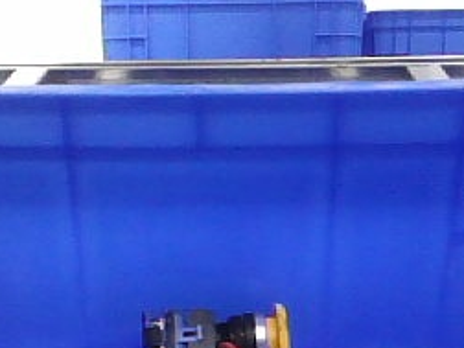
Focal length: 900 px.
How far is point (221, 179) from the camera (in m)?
0.462
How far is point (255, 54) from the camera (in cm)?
130.0
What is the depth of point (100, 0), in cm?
129.4
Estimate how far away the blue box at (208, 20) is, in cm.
127.8
